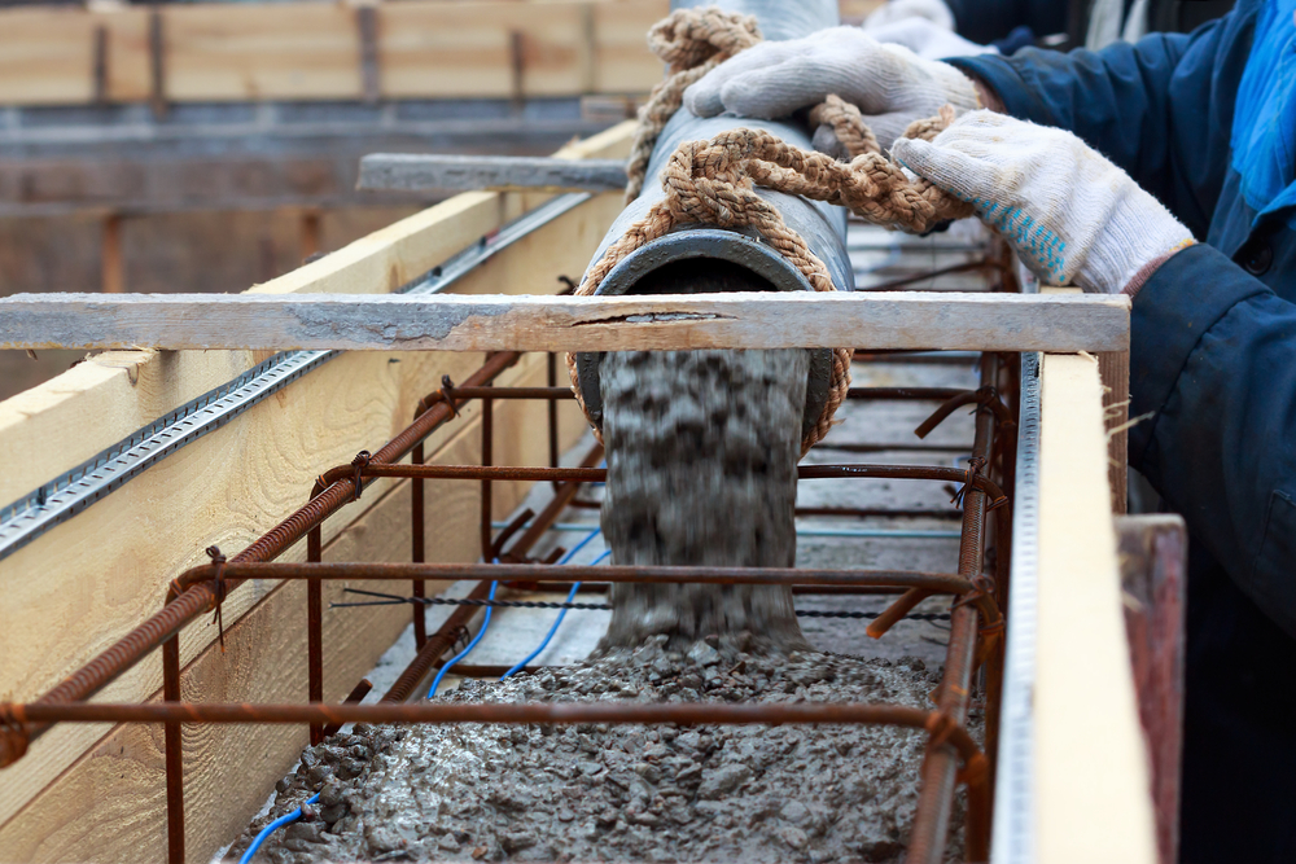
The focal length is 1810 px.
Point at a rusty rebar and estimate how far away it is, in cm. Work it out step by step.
Location: (598, 574)
Opposite edges: (183, 574), (993, 600)
Size in the image = sqrt((993 - 183)**2 + (600 - 574)**2) = 810 px
True size ~ 40.4 cm
Depth = focal length * true size / size in the image = 1810 * 40.4 / 810 = 90.3 cm
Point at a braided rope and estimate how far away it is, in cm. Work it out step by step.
Location: (769, 167)
Opposite edges: (644, 105), (928, 229)
Size in the image = sqrt((928 - 644)**2 + (229 - 105)**2) = 310 px
True size ~ 18.4 cm
Depth = focal length * true size / size in the image = 1810 * 18.4 / 310 = 107.4 cm
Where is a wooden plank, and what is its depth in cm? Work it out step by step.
Location: (486, 174)
Opposite edges: (362, 171), (624, 176)
Size in the image = sqrt((624 - 362)**2 + (176 - 171)**2) = 262 px
True size ~ 23.3 cm
Depth = focal length * true size / size in the image = 1810 * 23.3 / 262 = 161.0 cm
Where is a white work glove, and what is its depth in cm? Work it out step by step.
Location: (1050, 200)
Opposite edges: (902, 140), (1164, 259)
Size in the image = sqrt((1164 - 902)**2 + (259 - 140)**2) = 288 px
True size ~ 17.1 cm
Depth = focal length * true size / size in the image = 1810 * 17.1 / 288 = 107.5 cm
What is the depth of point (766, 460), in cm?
102.5
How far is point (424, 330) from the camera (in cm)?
95.5
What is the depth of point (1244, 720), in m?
1.201
